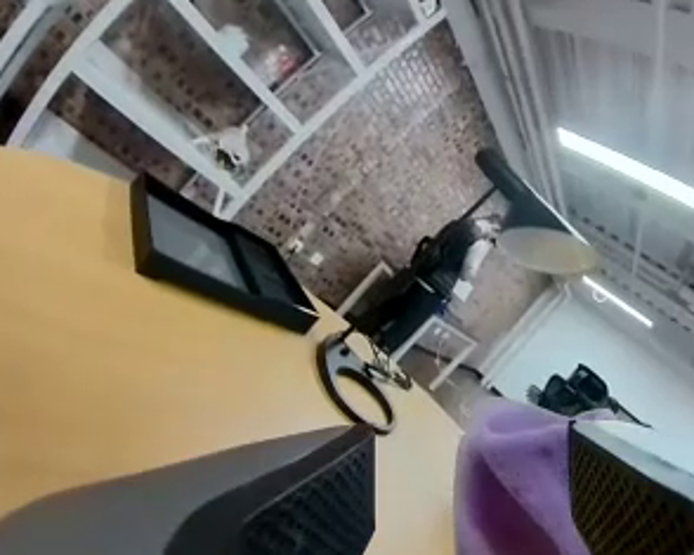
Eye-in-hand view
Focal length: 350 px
Which is further off, the spot at pixel (393, 98) or the spot at pixel (478, 159)?
the spot at pixel (393, 98)
how far away is the spot at pixel (319, 187) from the camera in this shot
8.7 feet
So how far is the spot at pixel (478, 159) from the spot at pixel (454, 48)?
7.9 feet
What's the spatial distance between the spot at pixel (676, 317) and the spot at pixel (393, 98)?
14.5 feet
